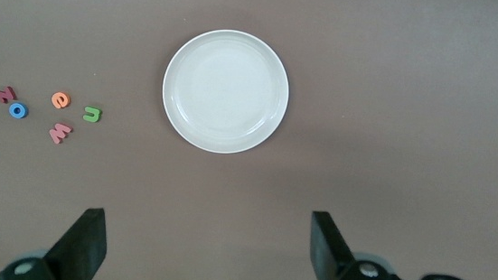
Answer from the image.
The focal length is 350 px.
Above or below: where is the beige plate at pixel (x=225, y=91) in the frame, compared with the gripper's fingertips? In the frame, the beige plate at pixel (x=225, y=91) is above the gripper's fingertips.
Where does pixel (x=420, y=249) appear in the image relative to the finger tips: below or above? Pixel (x=420, y=249) appears below the finger tips in the image.
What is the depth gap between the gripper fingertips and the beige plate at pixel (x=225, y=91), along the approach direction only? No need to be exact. The approach depth from the fingertips to the beige plate at pixel (x=225, y=91) is about 41cm.
